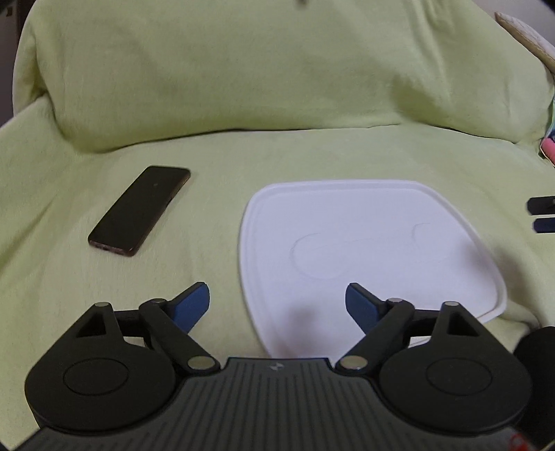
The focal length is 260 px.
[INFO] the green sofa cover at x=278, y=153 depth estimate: 0.427 m
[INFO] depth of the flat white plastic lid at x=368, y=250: 0.268 m
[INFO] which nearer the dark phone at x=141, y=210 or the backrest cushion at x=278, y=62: the dark phone
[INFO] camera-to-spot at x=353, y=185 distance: 0.342 m
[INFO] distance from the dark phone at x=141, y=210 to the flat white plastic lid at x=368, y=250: 0.283 m
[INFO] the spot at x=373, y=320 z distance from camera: 0.109 m
